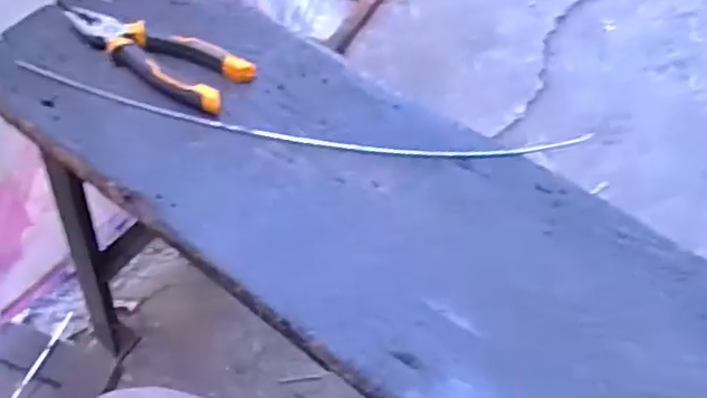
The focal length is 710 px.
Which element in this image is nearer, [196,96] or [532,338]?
[532,338]

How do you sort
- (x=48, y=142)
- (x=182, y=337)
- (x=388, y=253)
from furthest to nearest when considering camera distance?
(x=182, y=337) → (x=48, y=142) → (x=388, y=253)

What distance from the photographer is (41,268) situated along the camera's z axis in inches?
37.09

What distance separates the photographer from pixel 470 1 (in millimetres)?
1358

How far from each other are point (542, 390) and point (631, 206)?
721 millimetres

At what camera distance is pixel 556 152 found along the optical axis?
3.932 ft

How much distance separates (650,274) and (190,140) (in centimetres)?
38.3

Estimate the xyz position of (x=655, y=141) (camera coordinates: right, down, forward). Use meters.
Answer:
(0.481, -0.093, 1.209)

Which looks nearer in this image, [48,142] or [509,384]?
[509,384]

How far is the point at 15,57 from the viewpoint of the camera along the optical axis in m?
0.640

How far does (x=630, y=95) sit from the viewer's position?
49.44 inches

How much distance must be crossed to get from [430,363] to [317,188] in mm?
171

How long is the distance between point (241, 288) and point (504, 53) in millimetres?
884

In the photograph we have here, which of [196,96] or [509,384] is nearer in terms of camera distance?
[509,384]

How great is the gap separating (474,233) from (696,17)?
101.5 centimetres

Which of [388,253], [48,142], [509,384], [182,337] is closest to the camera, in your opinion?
[509,384]

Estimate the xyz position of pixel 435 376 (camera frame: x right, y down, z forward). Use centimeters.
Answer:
(5.5, 12.3, 50.2)

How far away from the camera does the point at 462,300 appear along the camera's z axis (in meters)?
0.536

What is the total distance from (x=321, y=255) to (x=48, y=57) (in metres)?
0.333

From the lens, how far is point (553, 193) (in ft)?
1.989

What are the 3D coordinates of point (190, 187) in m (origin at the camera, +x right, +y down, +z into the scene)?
(-0.138, -0.010, 0.580)

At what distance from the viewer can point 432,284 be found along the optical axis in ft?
1.774

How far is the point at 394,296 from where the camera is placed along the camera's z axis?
534mm
